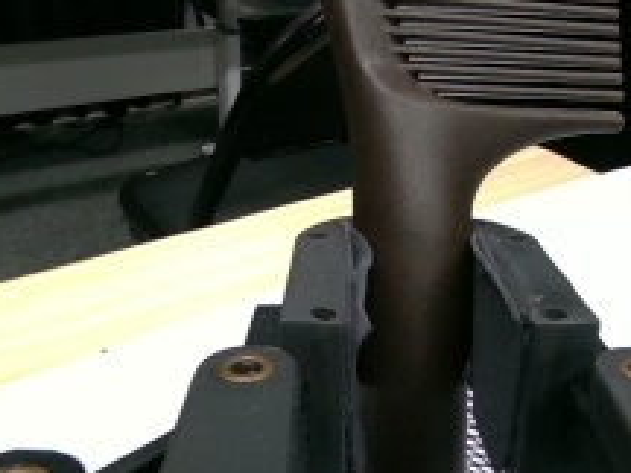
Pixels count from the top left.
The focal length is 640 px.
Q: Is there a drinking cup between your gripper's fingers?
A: No, there isn't.
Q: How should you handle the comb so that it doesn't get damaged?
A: Grip it firmly by the handle and avoid pressing on or bending the thin teeth.
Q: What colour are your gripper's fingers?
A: Black or dark grey
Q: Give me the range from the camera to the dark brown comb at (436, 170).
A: approximately 10.0 centimeters
